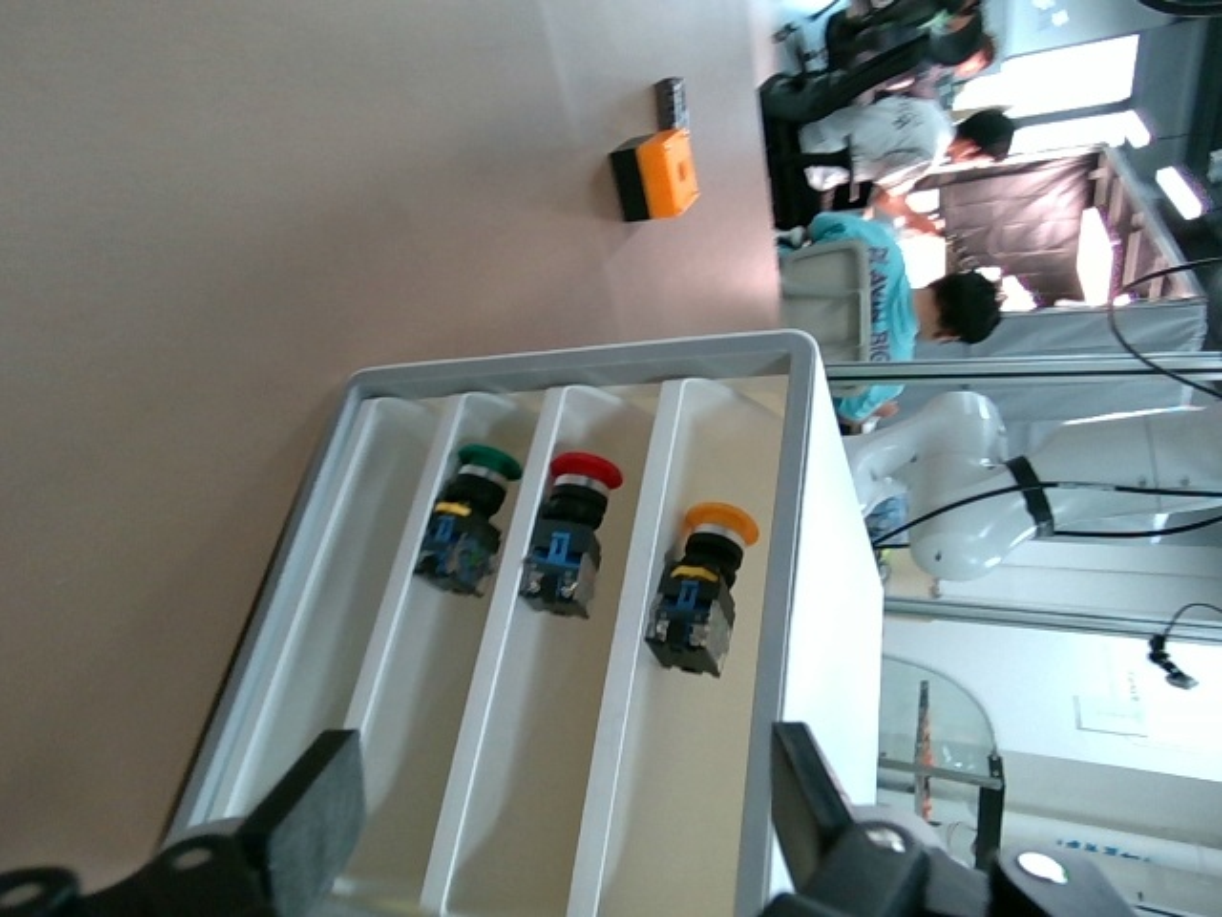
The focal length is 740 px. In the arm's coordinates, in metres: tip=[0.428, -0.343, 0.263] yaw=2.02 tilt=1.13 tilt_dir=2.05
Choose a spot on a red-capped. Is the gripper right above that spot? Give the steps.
Red-capped: pixel (568, 532)
Where the gripper would land: left of the picture
Gap right in the picture ≈ 0.167 m
Gap up in the picture ≈ 0.019 m
Picture right, in the arm's axes = (cos(yaw), sin(yaw)) = (cos(2.02), sin(2.02)) = (-0.434, 0.901)
Picture up, in the arm's axes = (-sin(yaw), cos(yaw)) = (-0.901, -0.434)
Move = gap right * picture right + gap up * picture up = 0.167 * (-0.434, 0.901) + 0.019 * (-0.901, -0.434) = (-0.090, 0.142) m
Goal = tip + move = (0.428, -0.343) + (-0.090, 0.142) = (0.338, -0.201) m
Distance to move = sqrt((-0.090)^2 + 0.142^2) = 0.168 m
Lined up (within 0.02 m)? 0.168 >= 0.02, so no
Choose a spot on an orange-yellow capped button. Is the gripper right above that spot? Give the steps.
Orange-yellow capped button: pixel (699, 583)
Where the gripper would land: left of the picture
Gap right in the picture ≈ 0.178 m
Gap up in the picture ≈ -0.003 m
Picture right, in the arm's axes = (cos(yaw), sin(yaw)) = (cos(2.02), sin(2.02)) = (-0.434, 0.901)
Picture up, in the arm's axes = (-sin(yaw), cos(yaw)) = (-0.901, -0.434)
Move = gap right * picture right + gap up * picture up = 0.178 * (-0.434, 0.901) + (-0.003) * (-0.901, -0.434) = (-0.075, 0.162) m
Goal = tip + move = (0.428, -0.343) + (-0.075, 0.162) = (0.353, -0.181) m
Distance to move = sqrt((-0.075)^2 + 0.162^2) = 0.179 m
Lined up (within 0.02 m)? 0.179 >= 0.02, so no
